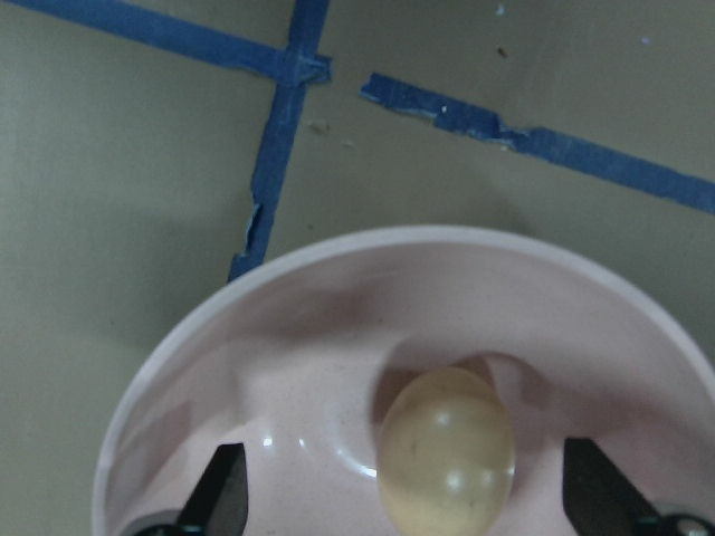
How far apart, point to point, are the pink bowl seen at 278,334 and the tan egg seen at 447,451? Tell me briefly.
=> Around 6.2 centimetres, point to point.
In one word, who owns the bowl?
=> Unknown.
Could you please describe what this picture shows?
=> The picture shows a tan, egg-shaped object inside a pale pink bowl, with a gripper's dark fingers at the lower edge and strips of blue tape on the greyish surface beneath.
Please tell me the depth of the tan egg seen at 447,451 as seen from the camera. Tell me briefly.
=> 14.8 centimetres from the camera.
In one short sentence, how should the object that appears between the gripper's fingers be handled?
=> It should be grasped gently by its sides, as it may be fragile.
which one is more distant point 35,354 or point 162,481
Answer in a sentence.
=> I think point 35,354.
